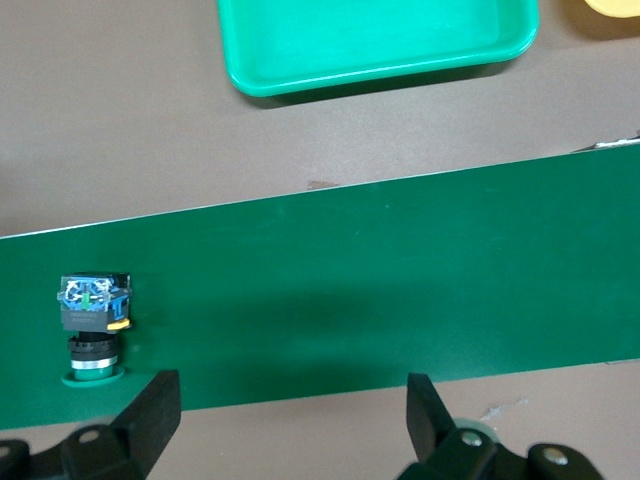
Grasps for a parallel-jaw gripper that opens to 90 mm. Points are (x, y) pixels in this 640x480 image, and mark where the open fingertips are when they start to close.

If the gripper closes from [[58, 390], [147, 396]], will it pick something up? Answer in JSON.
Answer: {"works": false, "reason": "slips"}

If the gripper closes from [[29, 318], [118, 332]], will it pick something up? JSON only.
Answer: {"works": false, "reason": "finger_hits_object"}

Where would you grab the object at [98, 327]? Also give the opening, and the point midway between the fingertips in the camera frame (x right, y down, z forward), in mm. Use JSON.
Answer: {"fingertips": [[46, 317], [158, 335]], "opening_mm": 88, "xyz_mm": [-164, 63, 286]}

